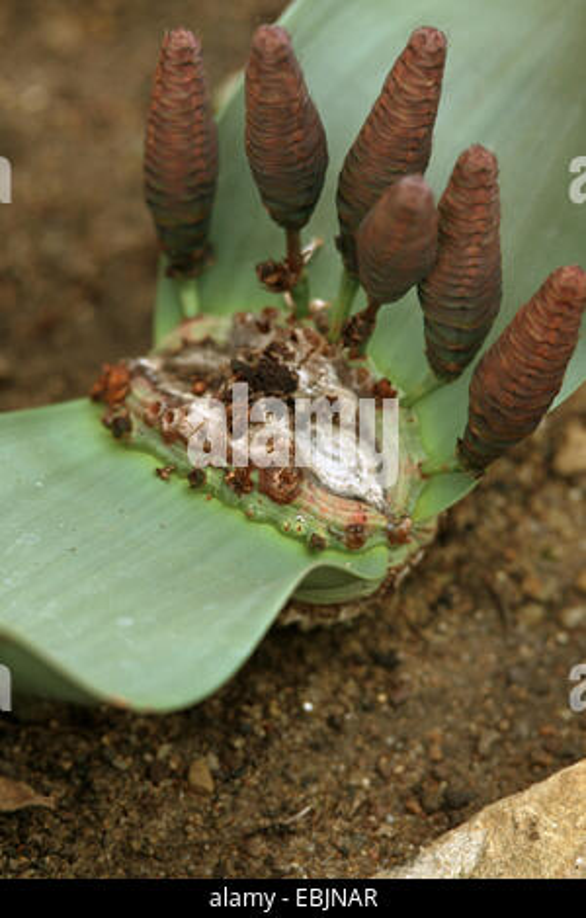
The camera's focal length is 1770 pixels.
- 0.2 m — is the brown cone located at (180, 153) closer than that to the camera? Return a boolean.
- false
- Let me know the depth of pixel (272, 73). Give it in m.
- Roughly 0.386 m from the viewpoint.
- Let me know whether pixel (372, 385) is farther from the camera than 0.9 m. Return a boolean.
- false
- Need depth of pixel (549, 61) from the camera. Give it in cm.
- Pixel (549, 61) sits about 44.0 cm away.
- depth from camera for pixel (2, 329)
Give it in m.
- It's 0.564 m away.
